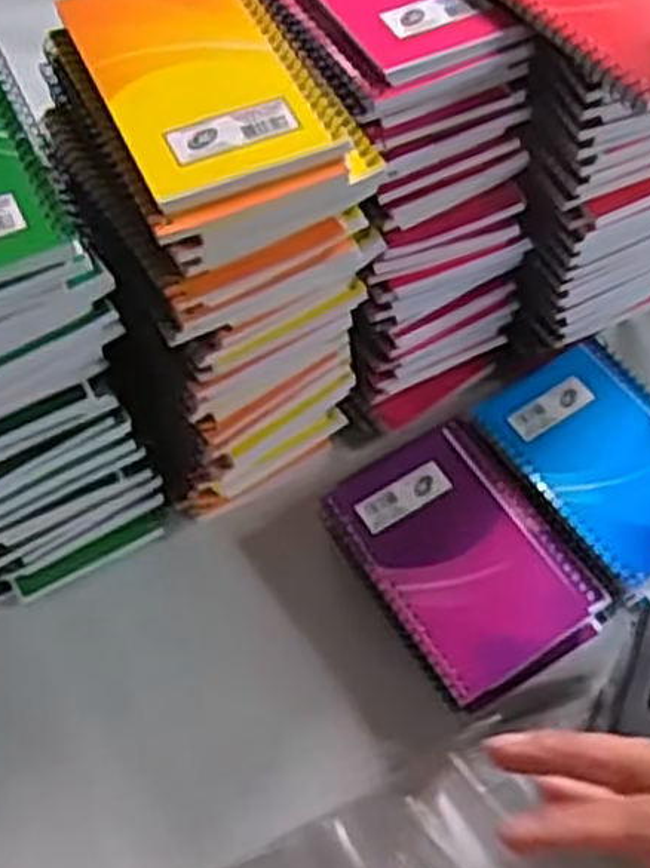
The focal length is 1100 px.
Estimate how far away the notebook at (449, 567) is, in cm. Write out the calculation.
Edges: (390, 450), (546, 668)
Real size ≈ 13.7 cm
Size in pixels = √((546 − 390)² + (668 − 450)²) = 268 px
Distance = focal length × real size / size in pixels = 1100 × 13.7 / 268 = 56.2 cm
